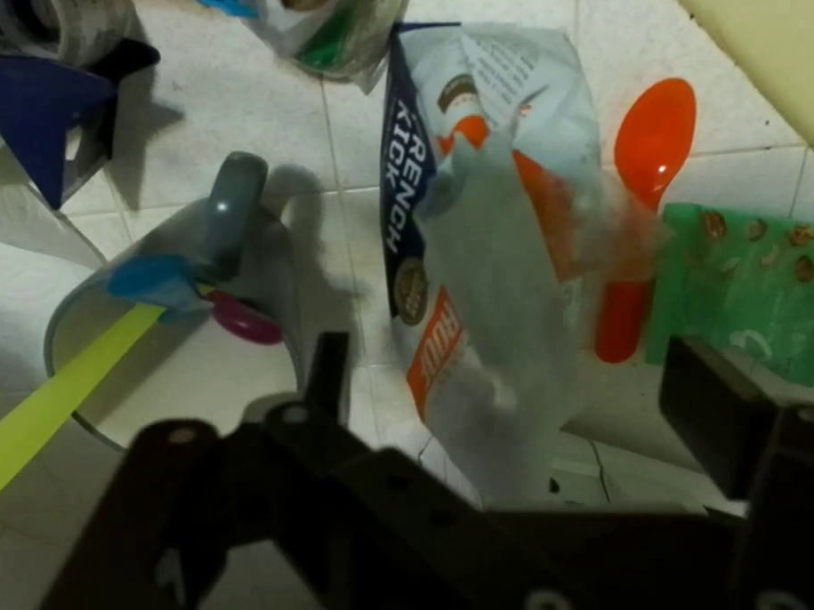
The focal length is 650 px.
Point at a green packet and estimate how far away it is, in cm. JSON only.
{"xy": [763, 277], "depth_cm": 32.0}
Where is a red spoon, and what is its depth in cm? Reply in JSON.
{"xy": [656, 131], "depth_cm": 28.9}
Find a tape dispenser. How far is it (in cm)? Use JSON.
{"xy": [36, 55], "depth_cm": 25.1}
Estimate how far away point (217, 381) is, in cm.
29.3
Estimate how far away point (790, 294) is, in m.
0.324
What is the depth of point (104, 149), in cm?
29.8
